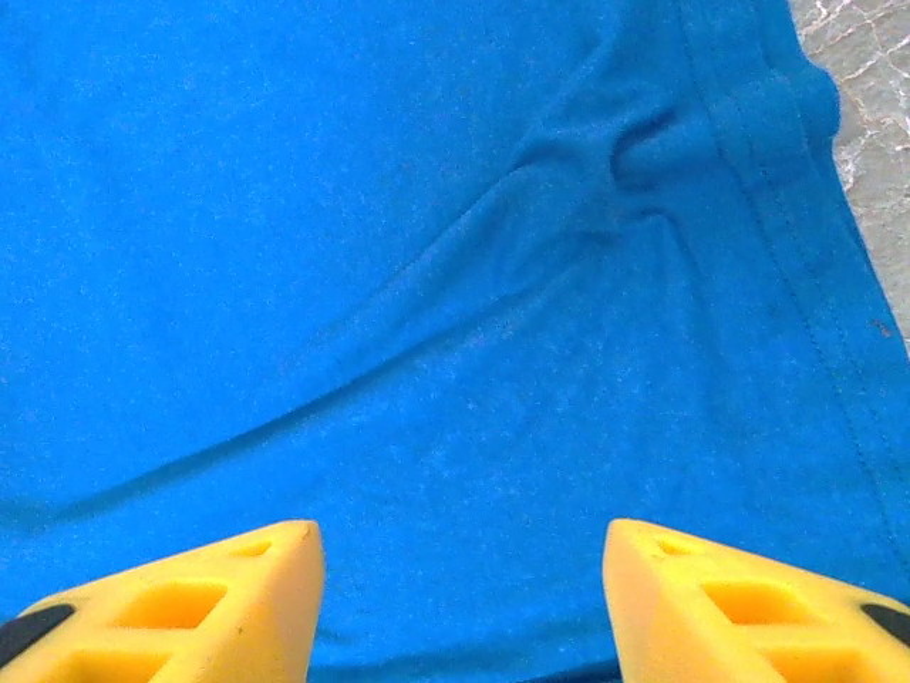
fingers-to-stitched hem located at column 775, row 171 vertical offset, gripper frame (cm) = up: 5
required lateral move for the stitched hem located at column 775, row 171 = right
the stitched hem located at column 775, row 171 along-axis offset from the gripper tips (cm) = 9
